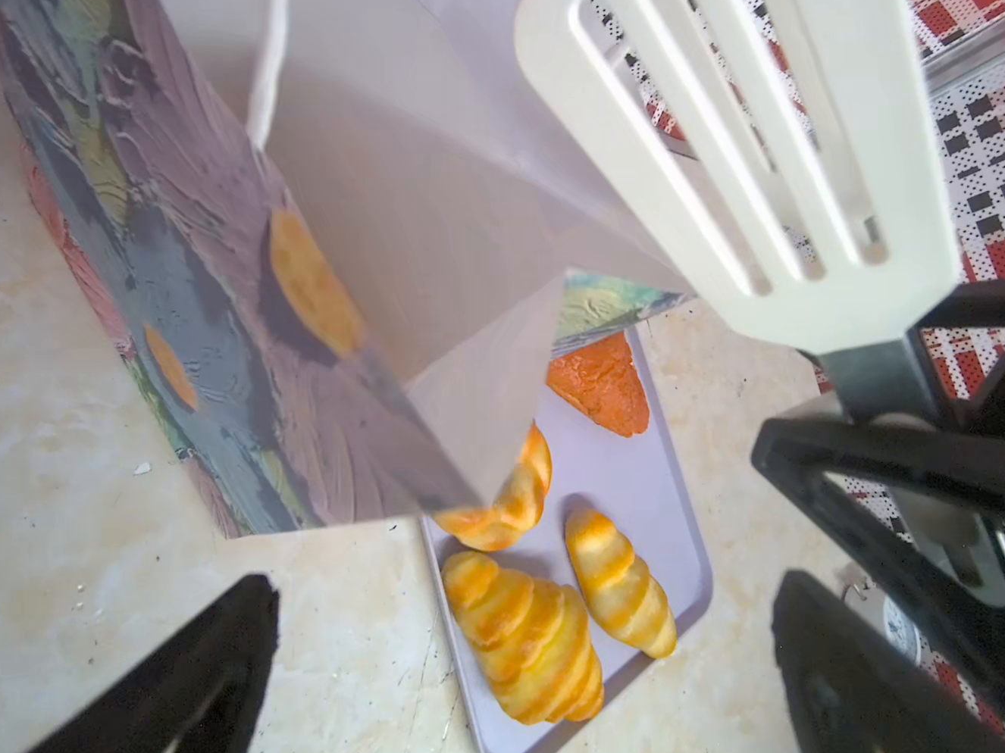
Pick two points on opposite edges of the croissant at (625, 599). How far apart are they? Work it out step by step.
Real size ≈ 12.9 cm
Endpoints: (569, 517), (664, 656)
Size in pixels = √((664 − 569)² + (656 − 517)²) = 168 px
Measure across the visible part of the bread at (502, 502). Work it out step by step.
Real size ≈ 8.8 cm
Endpoints: (461, 542), (550, 458)
Size in pixels = √((550 − 461)² + (542 − 458)²) = 122 px
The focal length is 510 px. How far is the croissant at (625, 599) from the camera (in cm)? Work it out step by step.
Depth = focal length × real size ÷ size in pixels = 510 × 12.9 ÷ 168 = 39.2 cm
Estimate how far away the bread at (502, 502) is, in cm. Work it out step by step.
Depth = focal length × real size ÷ size in pixels = 510 × 8.8 ÷ 122 = 36.8 cm
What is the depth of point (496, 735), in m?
0.343
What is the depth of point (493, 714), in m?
0.346
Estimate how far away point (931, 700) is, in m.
0.064
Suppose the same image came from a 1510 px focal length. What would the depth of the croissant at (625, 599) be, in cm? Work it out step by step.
Depth = focal length × real size ÷ size in pixels = 1510 × 12.9 ÷ 168 = 115.9 cm
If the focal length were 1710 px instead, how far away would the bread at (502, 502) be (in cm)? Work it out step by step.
Depth = focal length × real size ÷ size in pixels = 1710 × 8.8 ÷ 122 = 123.3 cm
